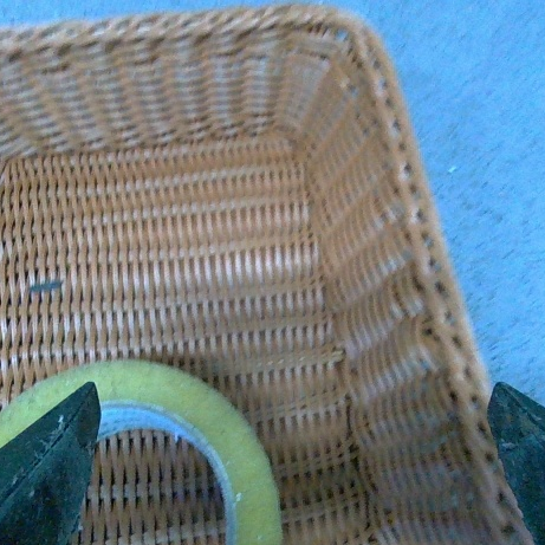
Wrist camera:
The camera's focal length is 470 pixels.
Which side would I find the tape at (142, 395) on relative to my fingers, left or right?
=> Left.
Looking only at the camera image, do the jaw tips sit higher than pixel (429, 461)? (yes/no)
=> Yes.
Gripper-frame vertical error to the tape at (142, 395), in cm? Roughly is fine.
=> 4cm down.
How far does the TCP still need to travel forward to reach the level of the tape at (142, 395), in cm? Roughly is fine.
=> Roughly 5cm.
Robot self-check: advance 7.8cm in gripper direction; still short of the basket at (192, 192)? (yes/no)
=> Yes.
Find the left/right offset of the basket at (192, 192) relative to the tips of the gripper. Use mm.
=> 38mm to the left.
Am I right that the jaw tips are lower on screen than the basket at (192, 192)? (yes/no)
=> Yes.
